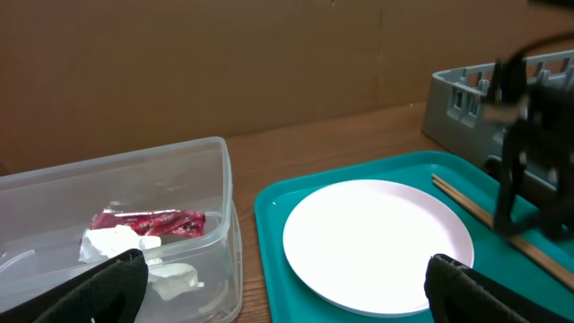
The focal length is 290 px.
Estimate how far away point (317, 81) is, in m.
0.59
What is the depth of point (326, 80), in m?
0.59
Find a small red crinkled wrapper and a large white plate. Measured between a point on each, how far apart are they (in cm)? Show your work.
Small red crinkled wrapper: pixel (170, 222), depth ≈ 32.9 cm
Large white plate: pixel (369, 227), depth ≈ 33.1 cm
Gap across the image ≈ 22.6 cm
Depth gap = 33.1 − 32.9 = 0.2 cm
Distance = √(gap across the image² + depth gap²) = √(22.6² + 0.2²) = 22.6 cm
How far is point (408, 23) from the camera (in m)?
0.57
